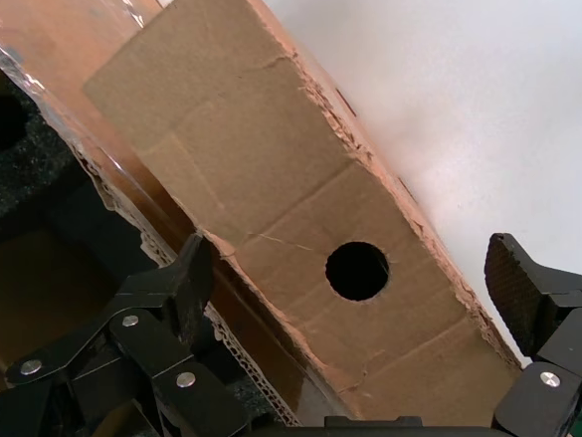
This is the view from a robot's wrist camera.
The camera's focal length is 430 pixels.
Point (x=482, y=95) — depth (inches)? 13.1in
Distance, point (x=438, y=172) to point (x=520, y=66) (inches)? 4.0in
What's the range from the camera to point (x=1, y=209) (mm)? 342mm
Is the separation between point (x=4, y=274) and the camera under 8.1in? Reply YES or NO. NO
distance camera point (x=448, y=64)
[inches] 12.9in
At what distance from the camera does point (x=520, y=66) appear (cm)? 32.3cm
